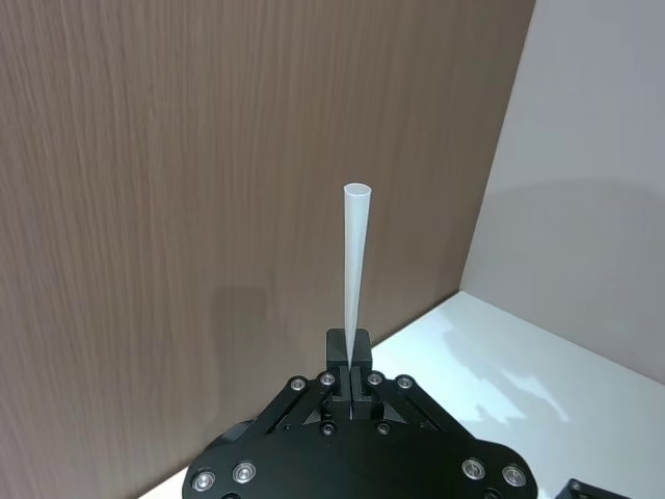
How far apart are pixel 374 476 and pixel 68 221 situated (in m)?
0.227

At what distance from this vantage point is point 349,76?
0.370m

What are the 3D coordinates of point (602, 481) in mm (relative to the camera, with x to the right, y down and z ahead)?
(292, 248, 436)

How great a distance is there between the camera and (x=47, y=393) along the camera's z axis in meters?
0.272

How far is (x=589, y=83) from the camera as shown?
1.827 feet

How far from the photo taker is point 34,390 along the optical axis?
0.265 metres

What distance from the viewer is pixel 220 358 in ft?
1.253

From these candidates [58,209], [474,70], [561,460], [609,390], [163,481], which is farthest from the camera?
[609,390]

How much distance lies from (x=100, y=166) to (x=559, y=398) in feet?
1.965

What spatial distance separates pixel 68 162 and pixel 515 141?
62.7 centimetres

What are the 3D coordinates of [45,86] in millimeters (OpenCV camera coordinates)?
(-150, -86, 212)

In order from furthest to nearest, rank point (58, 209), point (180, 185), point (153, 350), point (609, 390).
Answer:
point (609, 390) → point (153, 350) → point (180, 185) → point (58, 209)

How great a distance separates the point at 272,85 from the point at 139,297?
0.615ft

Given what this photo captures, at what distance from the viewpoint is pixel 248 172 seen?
0.328 m

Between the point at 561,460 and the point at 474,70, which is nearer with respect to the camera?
the point at 561,460

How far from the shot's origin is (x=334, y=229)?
43.7 cm

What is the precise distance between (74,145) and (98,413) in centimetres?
20.0

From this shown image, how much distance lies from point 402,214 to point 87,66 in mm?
388

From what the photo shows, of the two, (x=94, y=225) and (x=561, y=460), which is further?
(x=561, y=460)

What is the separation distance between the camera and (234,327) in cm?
38.1

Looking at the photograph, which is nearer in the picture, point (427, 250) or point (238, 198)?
point (238, 198)

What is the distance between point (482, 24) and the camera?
49.9 cm

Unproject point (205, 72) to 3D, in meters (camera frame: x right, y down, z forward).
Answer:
(-0.084, -0.119, 0.271)
